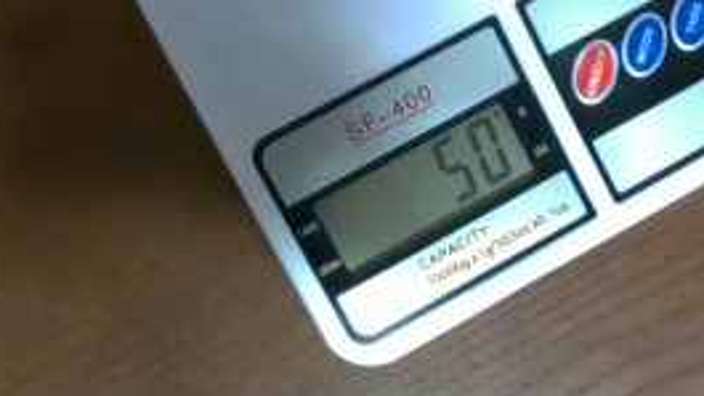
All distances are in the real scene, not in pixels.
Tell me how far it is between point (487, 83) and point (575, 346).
About 7.1 cm.
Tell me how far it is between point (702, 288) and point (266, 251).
About 11.3 cm.
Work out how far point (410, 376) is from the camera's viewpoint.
About 21.8 cm.
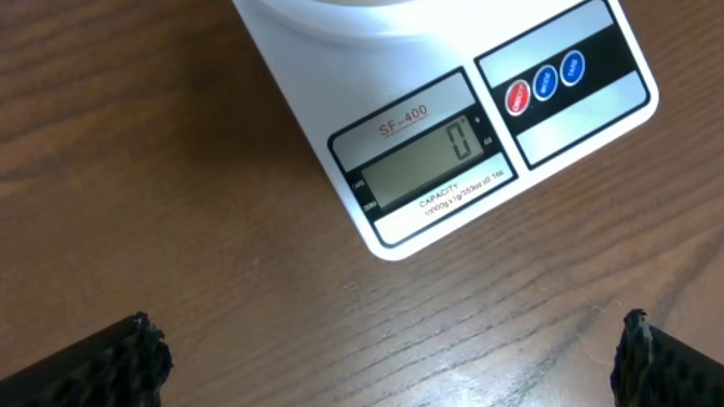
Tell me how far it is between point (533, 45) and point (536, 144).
About 4.4 cm.
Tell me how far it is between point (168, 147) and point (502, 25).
About 16.2 cm.
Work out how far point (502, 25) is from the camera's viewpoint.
About 20.6 cm.
